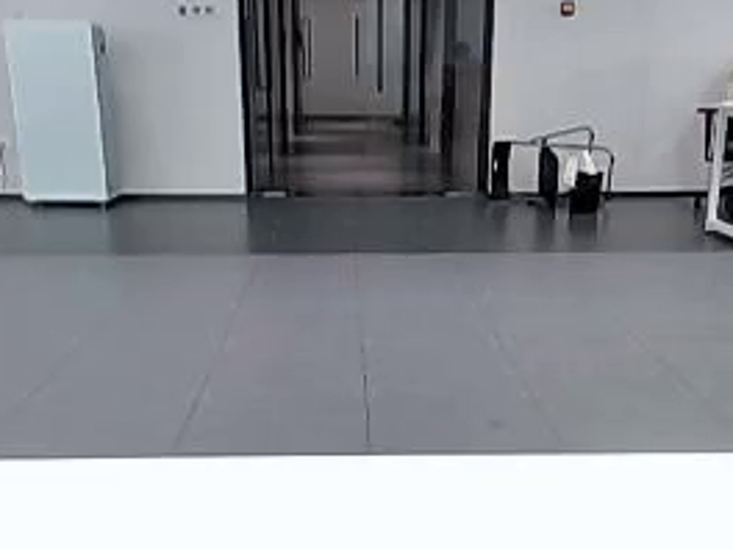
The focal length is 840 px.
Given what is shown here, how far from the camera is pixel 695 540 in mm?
367

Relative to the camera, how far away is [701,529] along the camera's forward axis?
1.231 ft

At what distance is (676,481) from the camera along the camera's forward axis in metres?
0.421

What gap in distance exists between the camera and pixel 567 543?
14.38 inches

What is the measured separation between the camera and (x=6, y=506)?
0.394 m

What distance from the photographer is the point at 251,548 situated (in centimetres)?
36.0
